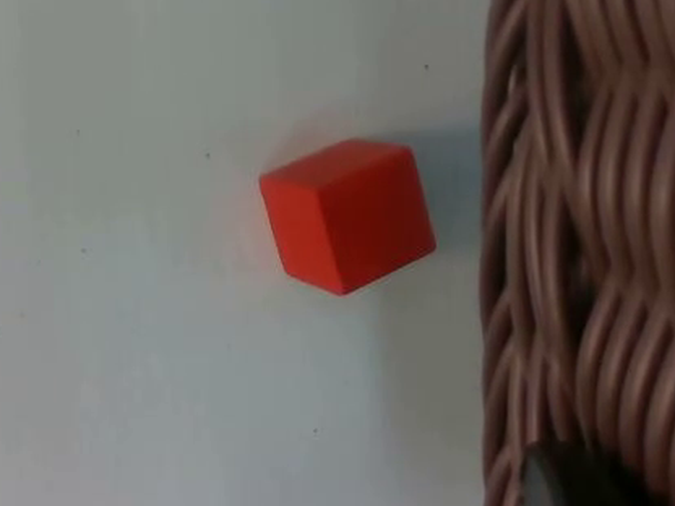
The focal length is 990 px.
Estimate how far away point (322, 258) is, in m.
0.241
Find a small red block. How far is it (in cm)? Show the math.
Pixel: (344, 205)
Opposite edges: (274, 238), (422, 194)
Size in pixels = √((422 - 274)² + (238 - 194)²) = 154 px
True size ≈ 3.9 cm
Distance = focal length · true size / size in pixels = 990 · 3.9 / 154 = 25.1 cm
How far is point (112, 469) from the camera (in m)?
0.250
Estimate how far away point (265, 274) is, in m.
0.262
